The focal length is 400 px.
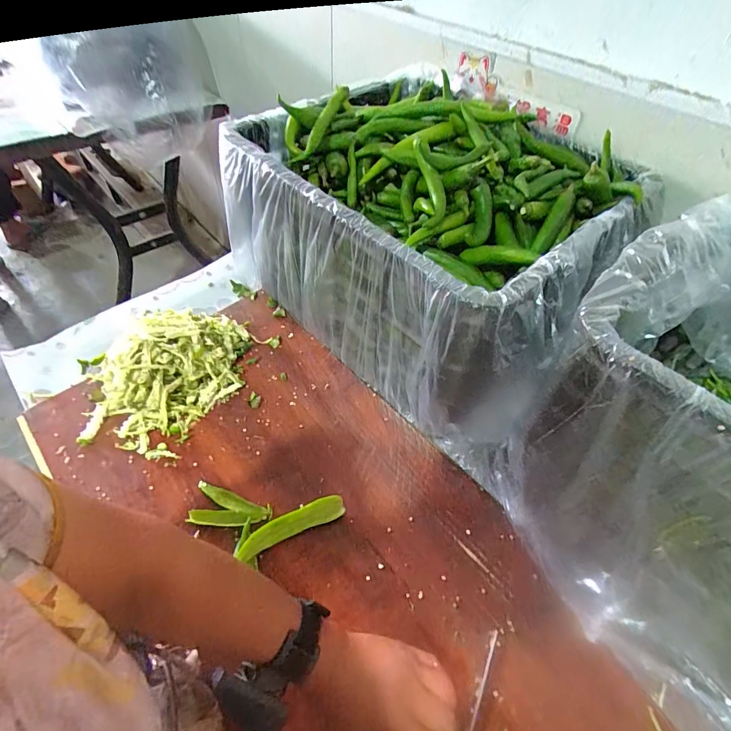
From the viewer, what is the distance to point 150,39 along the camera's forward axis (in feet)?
2.666

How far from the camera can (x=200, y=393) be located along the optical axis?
561 millimetres

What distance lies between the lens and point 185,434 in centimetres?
53.2

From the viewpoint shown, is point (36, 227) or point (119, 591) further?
point (36, 227)

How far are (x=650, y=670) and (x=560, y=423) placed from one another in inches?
10.58

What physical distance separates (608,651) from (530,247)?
43.2cm

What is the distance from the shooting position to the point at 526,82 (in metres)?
0.569

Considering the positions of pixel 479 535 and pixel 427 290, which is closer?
pixel 427 290

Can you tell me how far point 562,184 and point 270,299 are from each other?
45.4 cm

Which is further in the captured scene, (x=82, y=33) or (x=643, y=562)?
(x=82, y=33)

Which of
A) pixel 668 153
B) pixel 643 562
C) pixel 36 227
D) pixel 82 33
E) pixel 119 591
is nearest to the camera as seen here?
pixel 119 591

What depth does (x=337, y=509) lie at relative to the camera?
47.7cm

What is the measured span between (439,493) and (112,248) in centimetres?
187.1

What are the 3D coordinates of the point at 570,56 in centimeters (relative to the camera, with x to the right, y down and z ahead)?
(27.9, -42.1, 54.4)

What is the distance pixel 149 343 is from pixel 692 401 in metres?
0.594

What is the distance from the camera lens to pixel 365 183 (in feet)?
1.743

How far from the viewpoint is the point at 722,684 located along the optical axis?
0.368 meters

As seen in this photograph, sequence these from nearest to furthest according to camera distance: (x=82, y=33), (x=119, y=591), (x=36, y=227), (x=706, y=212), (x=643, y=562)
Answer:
(x=119, y=591), (x=643, y=562), (x=706, y=212), (x=82, y=33), (x=36, y=227)

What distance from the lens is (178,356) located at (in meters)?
0.562

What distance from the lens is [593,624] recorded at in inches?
16.16

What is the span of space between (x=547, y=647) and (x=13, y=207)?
2.205 meters

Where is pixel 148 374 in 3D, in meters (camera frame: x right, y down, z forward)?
(-0.297, 0.013, 0.547)

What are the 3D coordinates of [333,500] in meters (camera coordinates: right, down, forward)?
(-0.039, 0.162, 0.479)
